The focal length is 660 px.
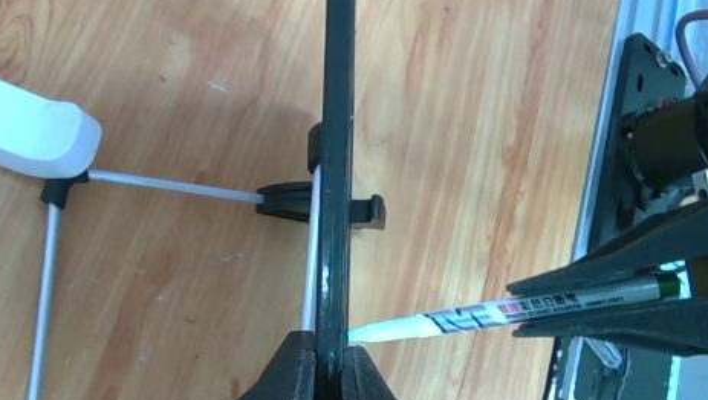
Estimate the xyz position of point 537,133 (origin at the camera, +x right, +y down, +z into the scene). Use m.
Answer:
(0.128, -0.045, 0.474)

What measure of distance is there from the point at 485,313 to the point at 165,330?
14.8 cm

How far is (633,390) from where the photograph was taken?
469 millimetres

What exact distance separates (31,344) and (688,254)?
0.258 metres

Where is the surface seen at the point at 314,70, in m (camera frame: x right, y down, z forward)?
(-0.023, -0.072, 0.382)

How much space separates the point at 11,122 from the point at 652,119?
42.2 centimetres

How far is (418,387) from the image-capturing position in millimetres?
375

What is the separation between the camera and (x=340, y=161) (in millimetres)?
134

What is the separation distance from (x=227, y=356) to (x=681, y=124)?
0.351m

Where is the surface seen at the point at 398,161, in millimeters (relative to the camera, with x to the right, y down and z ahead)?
(26, -22, 402)

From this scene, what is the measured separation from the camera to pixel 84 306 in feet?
0.941

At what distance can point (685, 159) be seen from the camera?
0.472m

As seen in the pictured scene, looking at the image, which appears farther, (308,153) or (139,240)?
(308,153)

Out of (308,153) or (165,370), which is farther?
(308,153)

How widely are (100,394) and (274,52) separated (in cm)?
20.1

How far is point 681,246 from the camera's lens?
0.736ft

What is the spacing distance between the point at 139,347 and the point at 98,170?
0.275 ft

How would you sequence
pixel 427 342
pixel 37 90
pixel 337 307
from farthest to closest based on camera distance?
pixel 427 342, pixel 37 90, pixel 337 307

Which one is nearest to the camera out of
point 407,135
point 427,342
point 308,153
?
point 308,153

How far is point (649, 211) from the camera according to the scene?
1.682 feet

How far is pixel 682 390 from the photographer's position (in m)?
0.502

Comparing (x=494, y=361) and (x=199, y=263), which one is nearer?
(x=199, y=263)

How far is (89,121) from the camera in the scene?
11.00 inches
